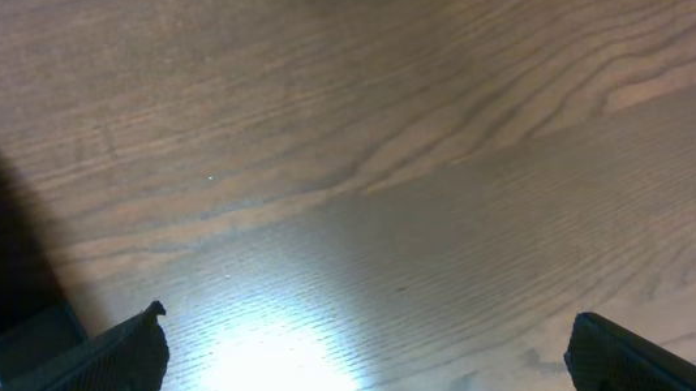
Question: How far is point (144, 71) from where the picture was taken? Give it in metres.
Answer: Approx. 0.319 m

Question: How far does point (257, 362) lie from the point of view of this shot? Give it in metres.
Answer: Approx. 0.348 m

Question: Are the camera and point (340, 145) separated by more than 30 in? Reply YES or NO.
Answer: NO

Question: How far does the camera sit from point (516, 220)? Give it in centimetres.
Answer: Approx. 36.1 cm

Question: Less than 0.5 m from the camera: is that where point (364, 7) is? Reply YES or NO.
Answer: YES

